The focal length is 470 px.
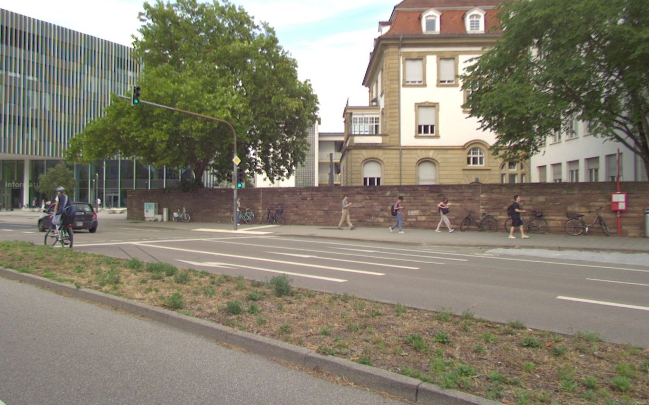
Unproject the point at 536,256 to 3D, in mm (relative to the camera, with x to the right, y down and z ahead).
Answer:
(6689, 1650, 15455)

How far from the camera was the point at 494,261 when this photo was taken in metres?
13.4

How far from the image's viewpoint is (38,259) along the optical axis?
10070 mm

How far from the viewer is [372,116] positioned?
149 feet

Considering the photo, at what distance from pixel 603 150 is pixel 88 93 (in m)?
71.3

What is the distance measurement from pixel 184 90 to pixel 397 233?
14.4m

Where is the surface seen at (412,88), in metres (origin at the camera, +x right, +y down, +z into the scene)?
(7.51, -9.57, 40.61)

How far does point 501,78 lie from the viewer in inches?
838

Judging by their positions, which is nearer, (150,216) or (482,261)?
(482,261)

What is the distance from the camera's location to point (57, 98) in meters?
68.9

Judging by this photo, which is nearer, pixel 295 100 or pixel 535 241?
pixel 535 241

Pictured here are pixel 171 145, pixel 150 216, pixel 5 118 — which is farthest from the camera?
pixel 5 118

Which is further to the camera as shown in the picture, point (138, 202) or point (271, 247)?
point (138, 202)

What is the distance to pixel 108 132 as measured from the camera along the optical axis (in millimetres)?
28961

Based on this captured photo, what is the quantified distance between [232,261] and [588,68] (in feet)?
50.4

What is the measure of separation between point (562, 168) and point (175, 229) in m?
27.7

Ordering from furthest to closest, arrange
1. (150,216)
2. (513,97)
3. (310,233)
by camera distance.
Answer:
(150,216) → (310,233) → (513,97)

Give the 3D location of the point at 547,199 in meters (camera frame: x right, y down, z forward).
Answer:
(9.93, -0.14, 21.77)

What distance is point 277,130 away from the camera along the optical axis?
34595 millimetres

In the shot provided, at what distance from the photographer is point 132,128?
27513 mm

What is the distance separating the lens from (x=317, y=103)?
35737 millimetres

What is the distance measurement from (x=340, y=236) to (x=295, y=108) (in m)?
13.0

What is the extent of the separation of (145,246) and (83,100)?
68.4 m
